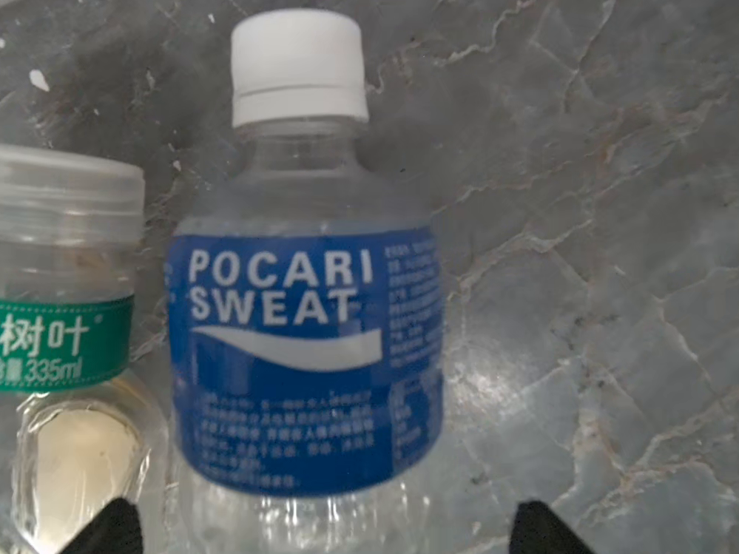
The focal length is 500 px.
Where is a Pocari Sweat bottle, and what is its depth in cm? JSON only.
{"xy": [302, 263], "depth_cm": 9.1}
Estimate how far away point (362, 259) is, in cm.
9.4
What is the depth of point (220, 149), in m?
0.151
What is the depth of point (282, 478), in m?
0.093
